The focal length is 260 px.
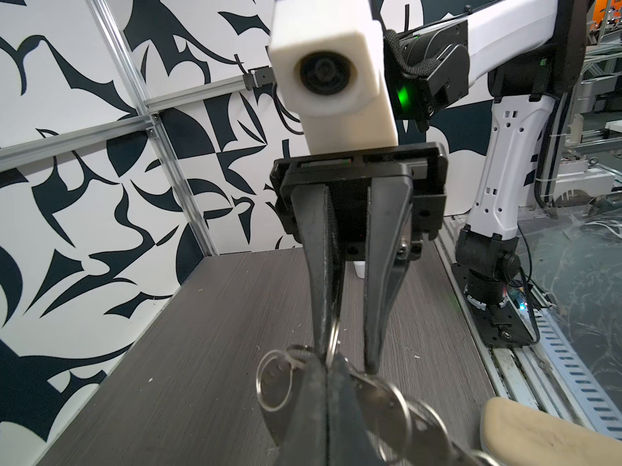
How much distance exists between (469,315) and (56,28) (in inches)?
38.69

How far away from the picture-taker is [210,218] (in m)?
0.898

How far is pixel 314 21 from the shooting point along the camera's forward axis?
0.080 m

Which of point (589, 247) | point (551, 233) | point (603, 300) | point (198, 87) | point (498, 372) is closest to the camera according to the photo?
point (498, 372)

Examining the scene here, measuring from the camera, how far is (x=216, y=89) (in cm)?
67.5

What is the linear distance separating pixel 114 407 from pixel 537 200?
1.051m

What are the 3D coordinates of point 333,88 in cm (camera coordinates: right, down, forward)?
(0.9, -5.2, 9.9)

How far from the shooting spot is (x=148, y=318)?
707mm

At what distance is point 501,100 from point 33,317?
0.838 m

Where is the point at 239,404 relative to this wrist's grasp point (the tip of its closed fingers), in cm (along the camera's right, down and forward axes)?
(-12.0, 21.5, 35.0)

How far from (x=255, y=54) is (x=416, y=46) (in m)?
0.543

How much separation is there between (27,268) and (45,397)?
0.707ft

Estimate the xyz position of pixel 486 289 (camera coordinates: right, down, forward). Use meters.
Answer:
(0.312, 0.093, 0.452)

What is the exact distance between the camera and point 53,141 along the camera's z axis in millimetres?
519

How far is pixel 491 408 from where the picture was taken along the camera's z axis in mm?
316

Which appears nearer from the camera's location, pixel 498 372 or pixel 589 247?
pixel 498 372

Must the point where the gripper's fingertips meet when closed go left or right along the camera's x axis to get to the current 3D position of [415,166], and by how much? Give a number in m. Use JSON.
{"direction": "right", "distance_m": 0.056}

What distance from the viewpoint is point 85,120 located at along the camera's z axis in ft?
1.959

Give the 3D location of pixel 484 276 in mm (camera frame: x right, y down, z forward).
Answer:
(307, 71, 448)

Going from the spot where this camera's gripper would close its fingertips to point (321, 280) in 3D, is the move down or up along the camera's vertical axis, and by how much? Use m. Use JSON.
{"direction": "up", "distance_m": 0.027}

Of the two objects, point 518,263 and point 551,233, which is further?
point 551,233

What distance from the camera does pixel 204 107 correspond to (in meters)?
0.721

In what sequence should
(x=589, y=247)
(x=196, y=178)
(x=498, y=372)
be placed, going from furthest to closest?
(x=196, y=178)
(x=589, y=247)
(x=498, y=372)

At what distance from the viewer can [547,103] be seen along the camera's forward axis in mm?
325

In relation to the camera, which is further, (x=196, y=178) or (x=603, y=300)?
(x=196, y=178)

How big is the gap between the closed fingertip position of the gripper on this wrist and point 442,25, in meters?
0.298

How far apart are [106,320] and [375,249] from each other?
708 millimetres
